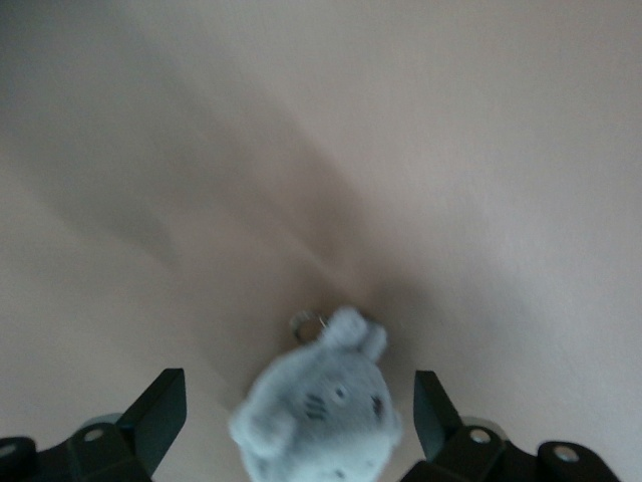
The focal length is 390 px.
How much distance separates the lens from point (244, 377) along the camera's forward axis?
253mm

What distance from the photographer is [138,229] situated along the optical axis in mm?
219

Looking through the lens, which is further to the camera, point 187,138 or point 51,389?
point 51,389

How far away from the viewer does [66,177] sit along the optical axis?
20.9 cm

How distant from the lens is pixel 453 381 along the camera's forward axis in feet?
0.83

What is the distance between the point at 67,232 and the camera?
219mm

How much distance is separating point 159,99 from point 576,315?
0.27 meters

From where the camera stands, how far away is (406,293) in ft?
0.76

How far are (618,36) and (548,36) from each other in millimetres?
33

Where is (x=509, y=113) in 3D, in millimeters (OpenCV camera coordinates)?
(94, -67, 196)

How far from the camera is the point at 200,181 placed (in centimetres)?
20.9

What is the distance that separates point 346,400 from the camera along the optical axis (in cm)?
19.0

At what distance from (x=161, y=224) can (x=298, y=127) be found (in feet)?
0.31

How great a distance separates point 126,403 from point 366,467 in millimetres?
171

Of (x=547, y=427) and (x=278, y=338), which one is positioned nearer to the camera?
(x=278, y=338)

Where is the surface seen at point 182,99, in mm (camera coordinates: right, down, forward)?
(-72, -73, 195)

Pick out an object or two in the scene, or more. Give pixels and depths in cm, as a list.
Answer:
- toy [318,409]: 18.8 cm
